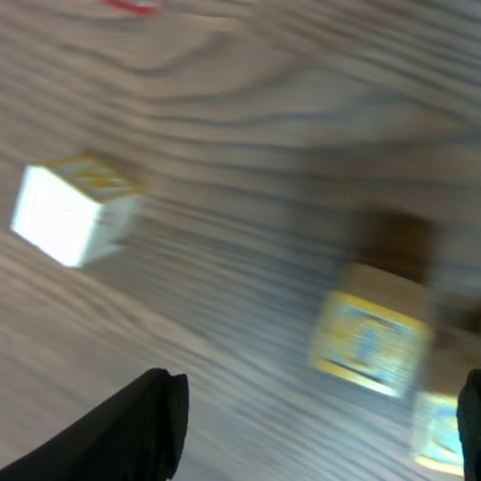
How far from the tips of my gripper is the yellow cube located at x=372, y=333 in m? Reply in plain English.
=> Measured at the fingertips, my distance to the yellow cube located at x=372, y=333 is 0.049 m.
